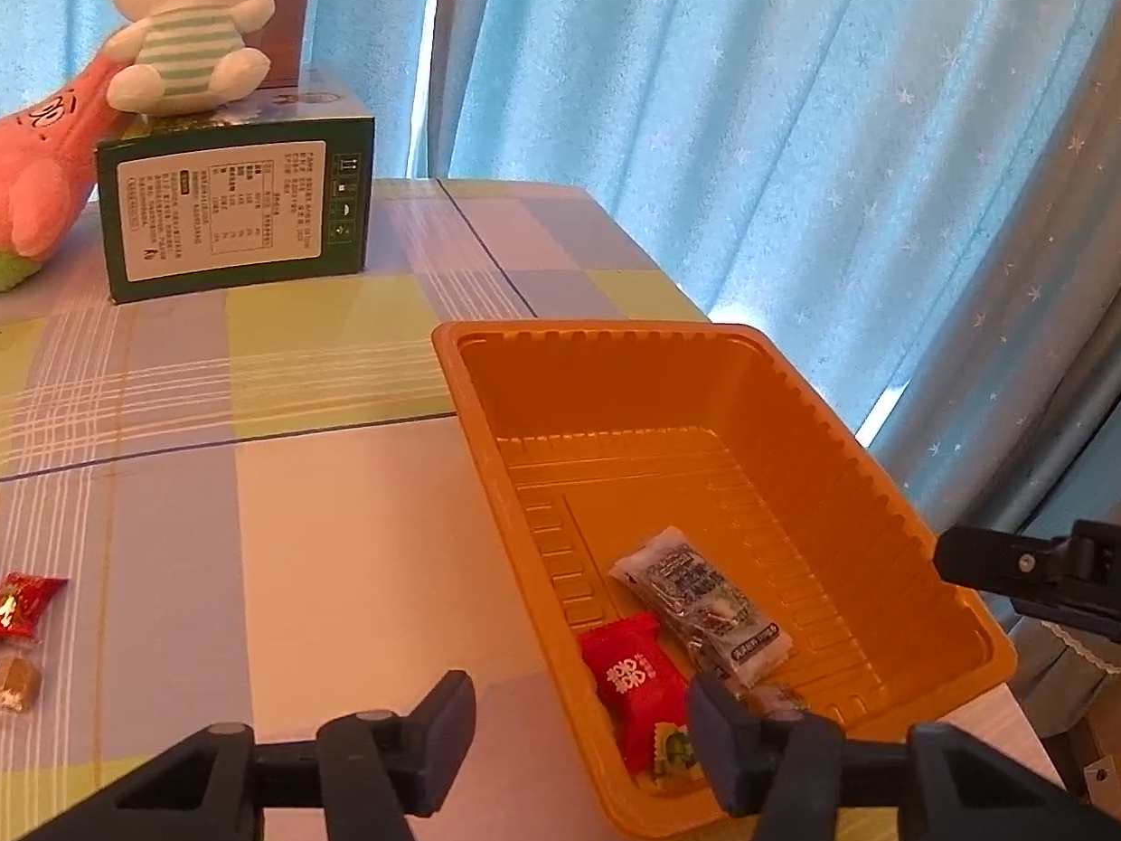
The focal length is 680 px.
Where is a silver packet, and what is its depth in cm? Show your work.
Pixel: (697, 602)
Endpoints: (640, 548), (769, 672)
Size in the image = √((769 − 640)² + (672 − 548)²) = 179 px
True size ≈ 8.6 cm
Distance from the camera = focal length × true size ÷ size in the image = 680 × 8.6 ÷ 179 = 32.7 cm
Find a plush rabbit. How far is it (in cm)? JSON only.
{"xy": [191, 27], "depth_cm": 30.6}
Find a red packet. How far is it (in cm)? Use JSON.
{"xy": [634, 678], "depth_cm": 27.1}
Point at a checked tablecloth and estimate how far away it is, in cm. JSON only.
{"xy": [149, 512], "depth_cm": 29.5}
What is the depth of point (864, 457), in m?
0.352
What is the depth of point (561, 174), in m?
0.759
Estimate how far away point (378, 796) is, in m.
0.075
